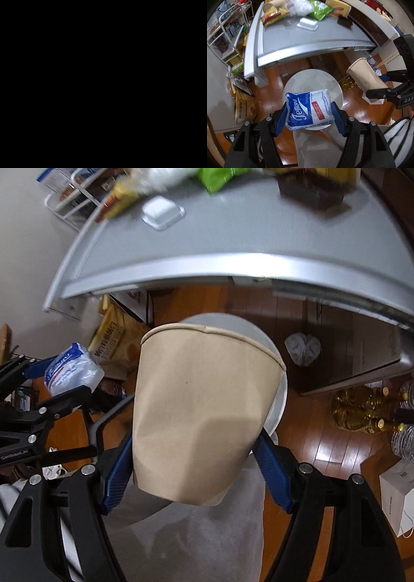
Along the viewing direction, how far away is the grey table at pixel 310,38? Approximately 14.3 centimetres.
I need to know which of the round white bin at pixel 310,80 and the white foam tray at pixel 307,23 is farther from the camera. The round white bin.
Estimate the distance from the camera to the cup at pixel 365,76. Approximately 11.6 centimetres.
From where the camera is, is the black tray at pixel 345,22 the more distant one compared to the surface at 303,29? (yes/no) Yes.
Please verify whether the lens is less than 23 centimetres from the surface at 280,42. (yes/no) Yes.
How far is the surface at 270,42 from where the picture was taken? Approximately 12.7 centimetres.
